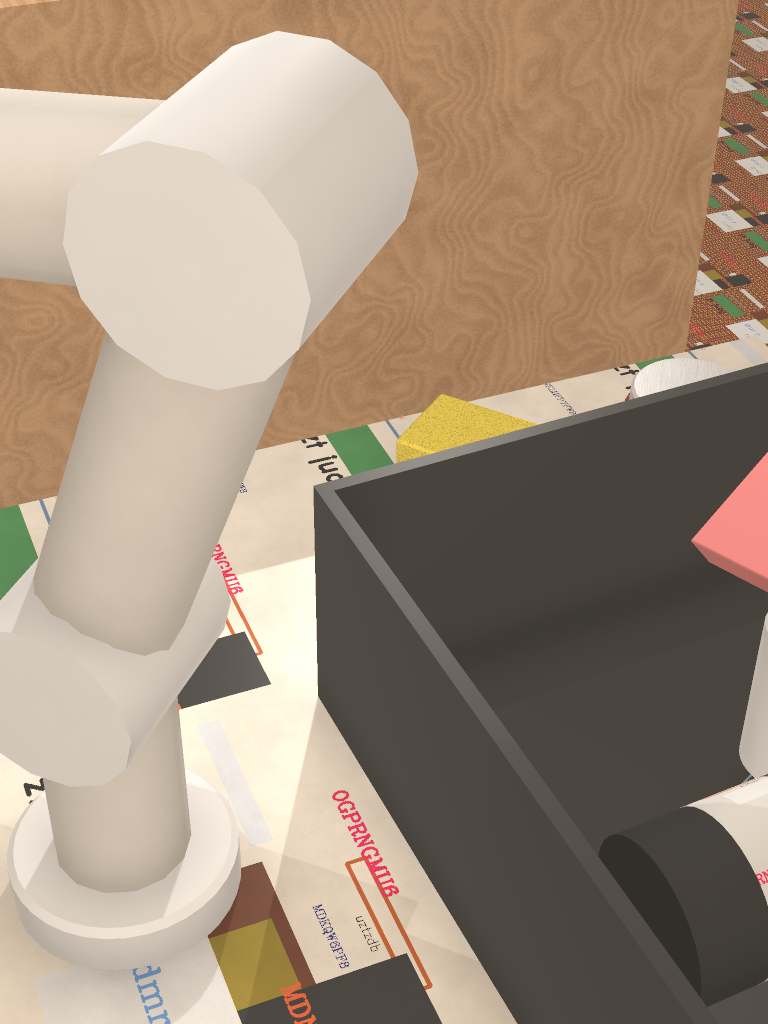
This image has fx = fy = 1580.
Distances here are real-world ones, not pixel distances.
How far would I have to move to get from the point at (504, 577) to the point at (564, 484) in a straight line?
approx. 0.074 m
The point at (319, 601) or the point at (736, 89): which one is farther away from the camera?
the point at (736, 89)
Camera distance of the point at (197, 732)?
approx. 0.988 m
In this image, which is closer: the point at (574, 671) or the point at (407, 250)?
the point at (574, 671)
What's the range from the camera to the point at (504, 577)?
approx. 1.012 m
